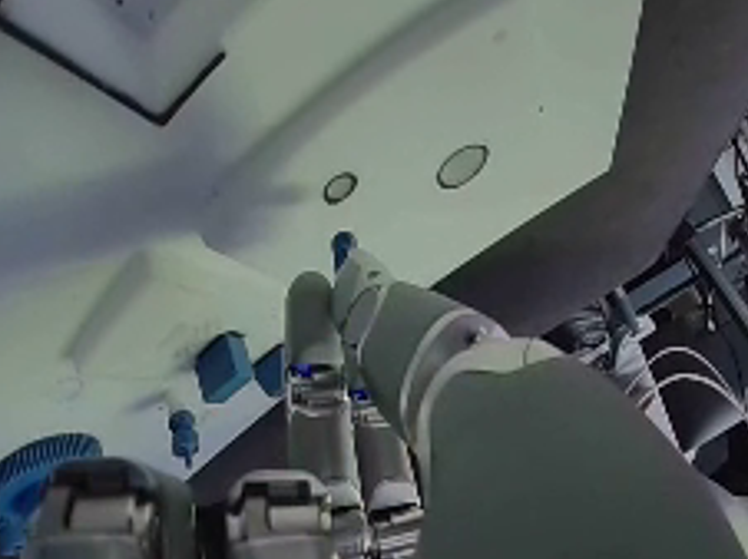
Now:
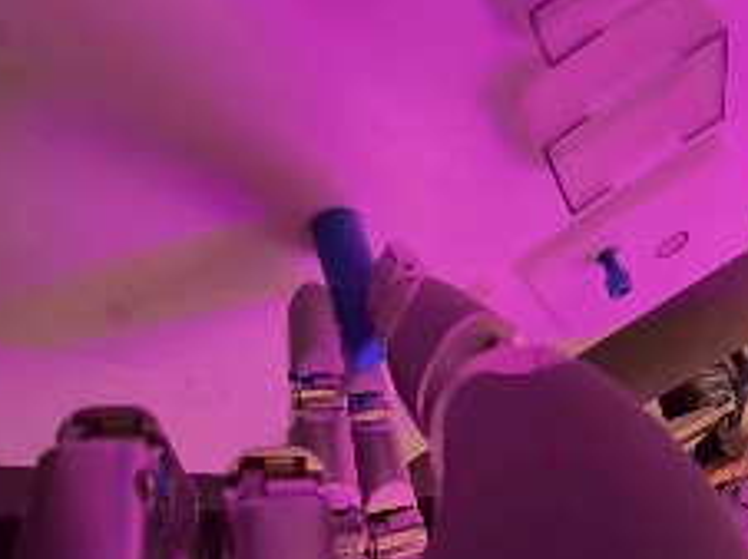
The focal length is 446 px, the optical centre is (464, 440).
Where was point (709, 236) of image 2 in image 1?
[534, 155]
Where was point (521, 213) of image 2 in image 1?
[147, 146]
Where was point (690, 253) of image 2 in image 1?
[505, 179]
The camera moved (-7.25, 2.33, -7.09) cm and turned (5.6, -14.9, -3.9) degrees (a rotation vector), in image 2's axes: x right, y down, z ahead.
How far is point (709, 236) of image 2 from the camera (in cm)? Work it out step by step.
In image 1: (534, 155)
Lens distortion: too large to triangulate
Depth by eye ≈ 25.3 cm
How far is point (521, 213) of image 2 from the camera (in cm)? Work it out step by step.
In image 1: (147, 146)
Lens distortion: too large to triangulate
Depth by eye ≈ 17.6 cm
